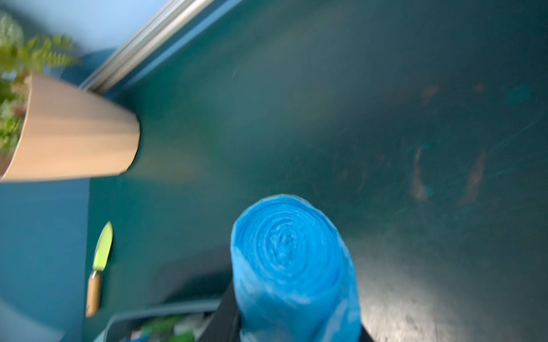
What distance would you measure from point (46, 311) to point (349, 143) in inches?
31.28

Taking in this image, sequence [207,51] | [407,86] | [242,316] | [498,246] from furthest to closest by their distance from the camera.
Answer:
[207,51]
[407,86]
[498,246]
[242,316]

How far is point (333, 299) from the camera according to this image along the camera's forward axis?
6.3 cm

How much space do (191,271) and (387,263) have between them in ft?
1.041

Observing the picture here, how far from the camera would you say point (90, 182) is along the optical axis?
22.83 inches

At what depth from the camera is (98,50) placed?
0.433m

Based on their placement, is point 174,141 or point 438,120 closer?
point 438,120

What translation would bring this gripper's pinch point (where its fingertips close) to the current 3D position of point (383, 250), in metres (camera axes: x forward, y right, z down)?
(0.126, 0.122, 0.042)

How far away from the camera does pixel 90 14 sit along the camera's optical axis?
36.8 centimetres

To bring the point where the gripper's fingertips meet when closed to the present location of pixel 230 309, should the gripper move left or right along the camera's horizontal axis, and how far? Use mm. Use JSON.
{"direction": "left", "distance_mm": 19}

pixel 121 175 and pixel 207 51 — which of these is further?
pixel 121 175

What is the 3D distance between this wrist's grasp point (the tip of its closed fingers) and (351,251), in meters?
0.174

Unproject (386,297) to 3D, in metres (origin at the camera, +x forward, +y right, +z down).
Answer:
(0.213, 0.126, 0.140)

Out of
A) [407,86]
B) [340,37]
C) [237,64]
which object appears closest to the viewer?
[407,86]

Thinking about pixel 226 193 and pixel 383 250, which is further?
pixel 226 193

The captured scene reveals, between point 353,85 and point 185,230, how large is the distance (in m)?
0.367

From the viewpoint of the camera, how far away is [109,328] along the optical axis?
325 mm

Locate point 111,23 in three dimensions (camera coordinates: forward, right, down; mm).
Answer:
(388, -328, -264)

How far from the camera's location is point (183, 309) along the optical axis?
0.248 meters

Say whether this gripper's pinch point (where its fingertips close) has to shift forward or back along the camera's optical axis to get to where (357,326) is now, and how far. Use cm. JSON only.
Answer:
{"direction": "back", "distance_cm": 3.6}

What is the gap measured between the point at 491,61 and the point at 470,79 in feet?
0.071

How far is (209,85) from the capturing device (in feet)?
1.277

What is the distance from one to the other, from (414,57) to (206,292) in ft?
1.445

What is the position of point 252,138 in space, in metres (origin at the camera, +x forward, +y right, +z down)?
(0.324, -0.035, -0.039)

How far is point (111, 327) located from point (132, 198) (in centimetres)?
23.8

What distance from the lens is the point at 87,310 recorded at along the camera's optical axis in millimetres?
455

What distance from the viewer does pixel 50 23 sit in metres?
0.367
